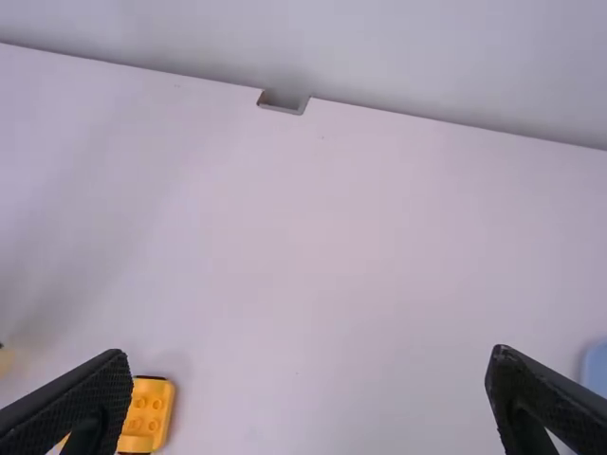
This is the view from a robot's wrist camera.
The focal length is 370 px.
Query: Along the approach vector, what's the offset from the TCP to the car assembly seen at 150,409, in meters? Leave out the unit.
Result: 0.144
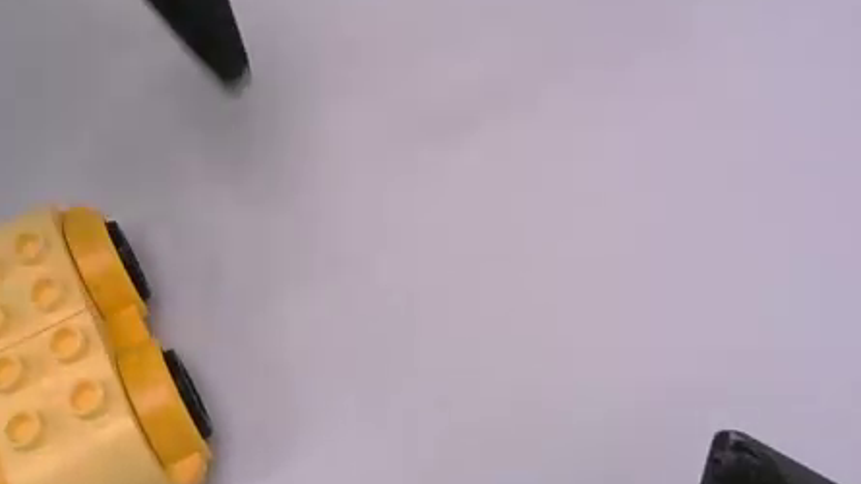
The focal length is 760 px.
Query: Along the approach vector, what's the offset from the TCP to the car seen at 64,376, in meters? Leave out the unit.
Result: 0.081
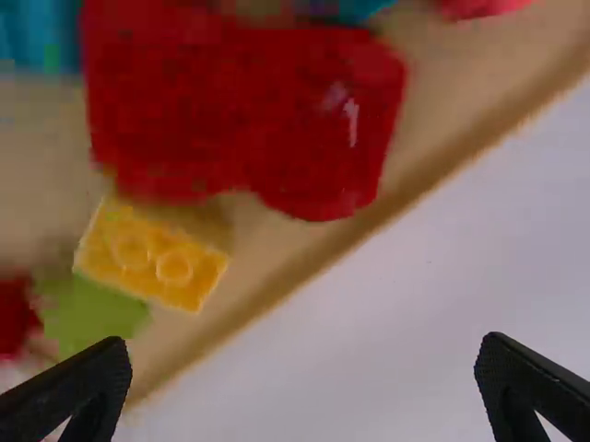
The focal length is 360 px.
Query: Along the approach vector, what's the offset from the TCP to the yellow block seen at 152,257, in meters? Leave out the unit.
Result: 0.044
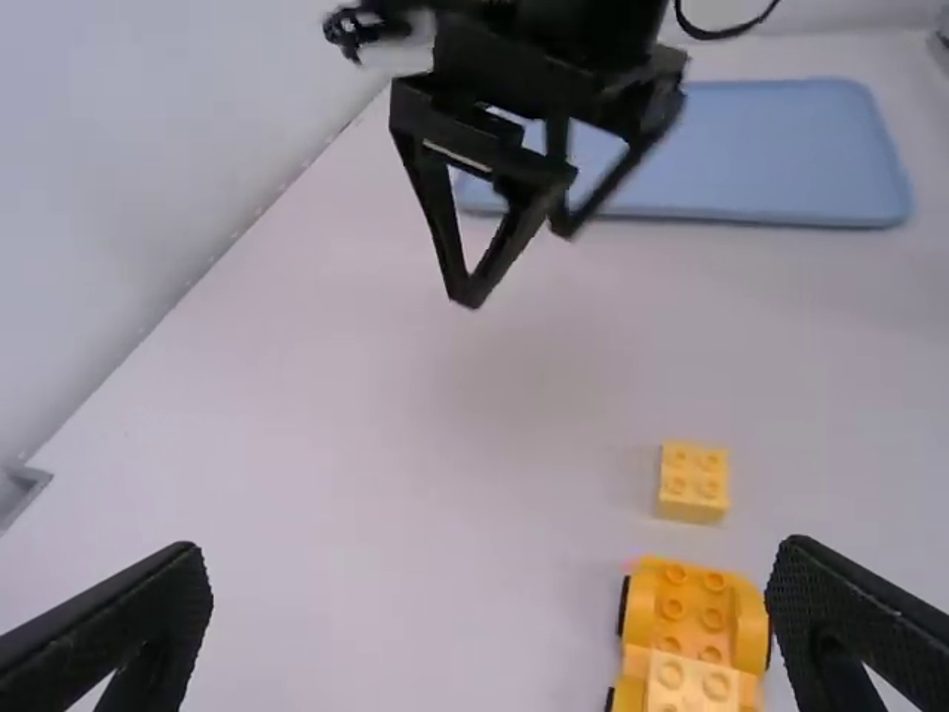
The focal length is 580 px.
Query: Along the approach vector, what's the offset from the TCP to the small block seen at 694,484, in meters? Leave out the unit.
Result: 0.166
